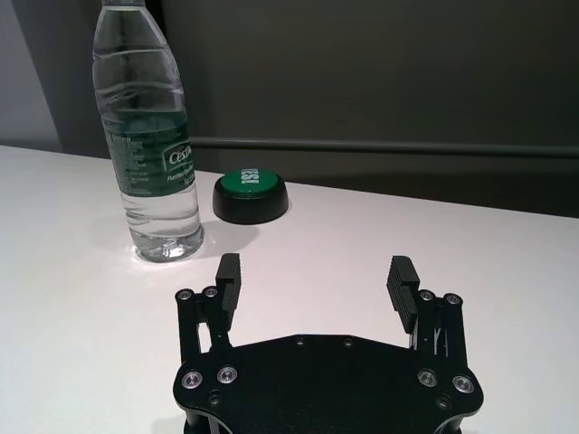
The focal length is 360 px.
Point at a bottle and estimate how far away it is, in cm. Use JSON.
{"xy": [150, 153], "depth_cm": 26.1}
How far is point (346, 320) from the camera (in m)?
0.26
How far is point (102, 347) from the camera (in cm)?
23.4
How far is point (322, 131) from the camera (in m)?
0.86
